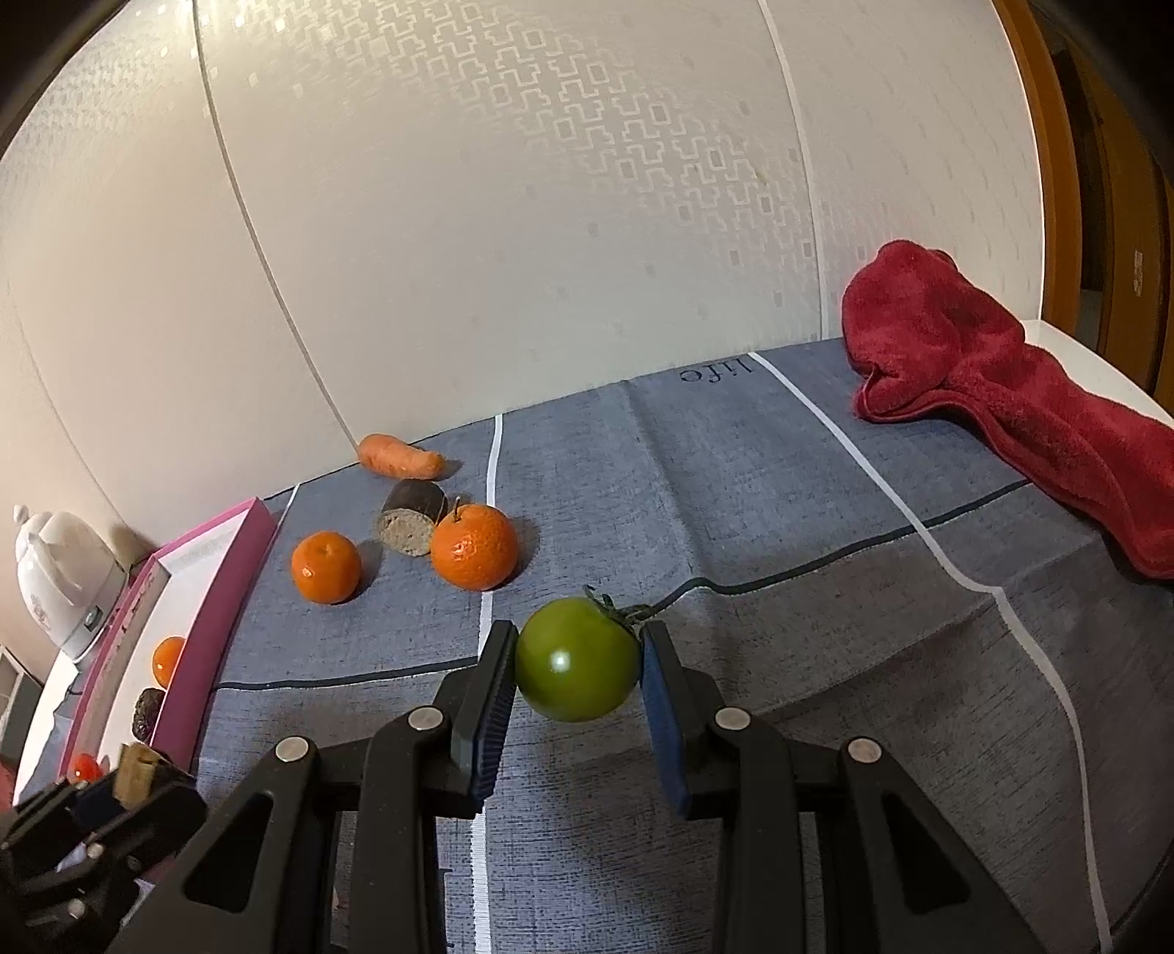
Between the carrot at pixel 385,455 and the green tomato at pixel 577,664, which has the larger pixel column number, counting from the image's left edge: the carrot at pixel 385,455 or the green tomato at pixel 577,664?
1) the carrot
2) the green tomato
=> 2
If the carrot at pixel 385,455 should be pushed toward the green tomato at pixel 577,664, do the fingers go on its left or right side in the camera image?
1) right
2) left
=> 2
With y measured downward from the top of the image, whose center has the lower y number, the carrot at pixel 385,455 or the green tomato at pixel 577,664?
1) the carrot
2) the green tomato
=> 1
